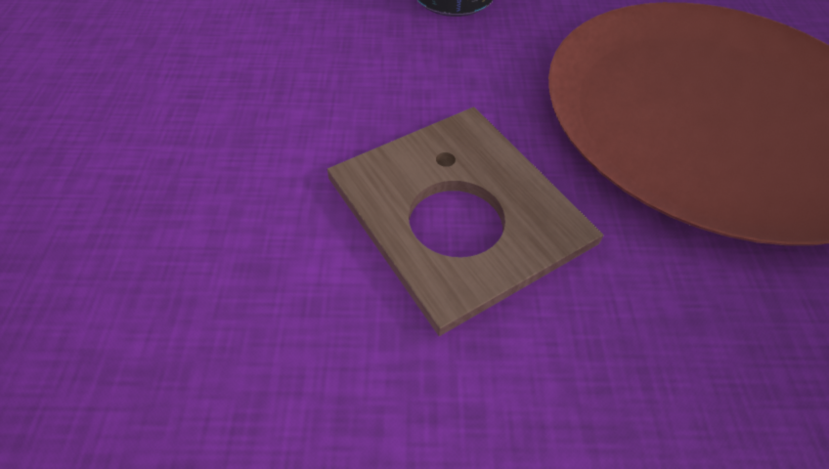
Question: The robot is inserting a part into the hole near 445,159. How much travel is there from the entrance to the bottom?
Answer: approximately 0.6 centimeters

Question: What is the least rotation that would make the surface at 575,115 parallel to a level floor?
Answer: approximately 23 degrees

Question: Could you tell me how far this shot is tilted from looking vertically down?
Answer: approximately 36 degrees

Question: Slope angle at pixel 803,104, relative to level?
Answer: approximately 0 degrees

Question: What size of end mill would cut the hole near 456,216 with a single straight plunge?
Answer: approximately 5.2 centimeters

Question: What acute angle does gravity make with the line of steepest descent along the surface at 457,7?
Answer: approximately 0 degrees

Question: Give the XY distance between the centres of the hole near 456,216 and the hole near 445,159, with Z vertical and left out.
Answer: approximately 4.2 centimeters

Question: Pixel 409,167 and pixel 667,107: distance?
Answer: approximately 17.9 centimeters

